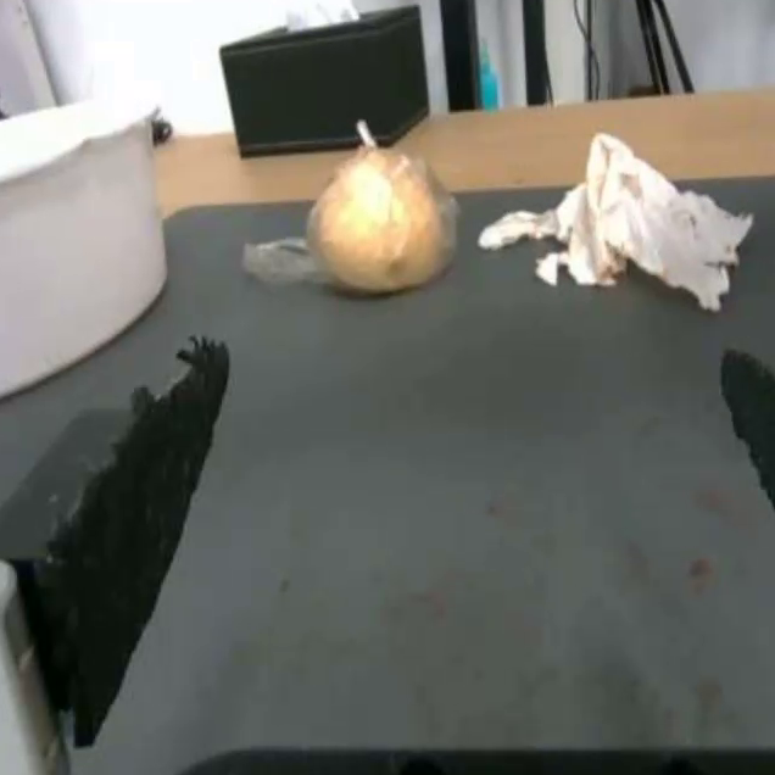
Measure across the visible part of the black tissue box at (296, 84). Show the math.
Real size ≈ 22.7 cm
Endpoints: (227, 91), (426, 72)
Size in pixels = sqrt((426 - 227)^2 + (91 - 72)^2) = 200 px
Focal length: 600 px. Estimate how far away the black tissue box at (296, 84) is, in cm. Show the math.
Depth = focal length * real size / size in pixels = 600 * 22.7 / 200 = 68.1 cm
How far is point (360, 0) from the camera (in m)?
0.74
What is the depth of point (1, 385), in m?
0.33
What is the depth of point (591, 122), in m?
0.58
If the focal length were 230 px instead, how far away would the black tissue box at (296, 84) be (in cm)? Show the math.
Depth = focal length * real size / size in pixels = 230 * 22.7 / 200 = 26.1 cm
